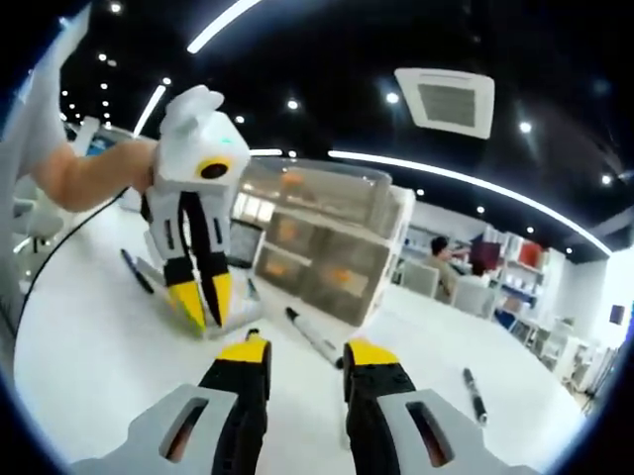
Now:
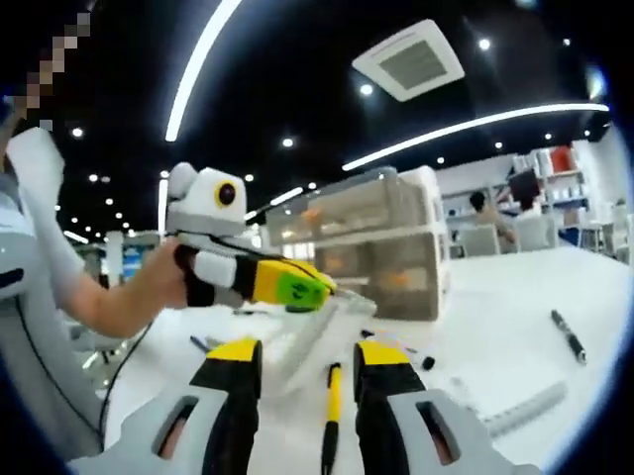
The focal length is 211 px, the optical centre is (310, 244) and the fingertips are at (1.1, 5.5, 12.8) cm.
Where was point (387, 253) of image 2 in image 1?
[340, 248]
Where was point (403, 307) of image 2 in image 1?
[334, 302]
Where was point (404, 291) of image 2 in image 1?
[340, 289]
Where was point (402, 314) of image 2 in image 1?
[330, 308]
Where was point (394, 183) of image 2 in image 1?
[384, 191]
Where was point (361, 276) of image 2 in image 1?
[306, 257]
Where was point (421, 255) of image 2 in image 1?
[369, 264]
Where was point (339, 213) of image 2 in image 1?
[316, 190]
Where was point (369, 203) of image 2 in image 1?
[351, 196]
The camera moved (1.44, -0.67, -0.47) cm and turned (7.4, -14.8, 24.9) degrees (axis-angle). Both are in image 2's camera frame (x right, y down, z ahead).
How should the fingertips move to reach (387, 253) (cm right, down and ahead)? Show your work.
In image 1: (340, 248)
Lens distortion: too large to triangulate
Estimated depth ≈ 30.8 cm
Right of the camera ≈ 11.8 cm
Down from the camera ≈ 1.4 cm
Offset = (right, down, depth) - fingertips = (11.8, 1.4, 30.8) - (1.1, 5.5, 12.8) = (10.7, -4.1, 18.0) cm
Between the fingers? no
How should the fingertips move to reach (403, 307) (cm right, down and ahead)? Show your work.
In image 1: (334, 302)
Lens distortion: too large to triangulate
Estimated depth ≈ 29.3 cm
Right of the camera ≈ 14.4 cm
Down from the camera ≈ 9.7 cm
Offset = (right, down, depth) - fingertips = (14.4, 9.7, 29.3) - (1.1, 5.5, 12.8) = (13.3, 4.2, 16.5) cm
Between the fingers? no
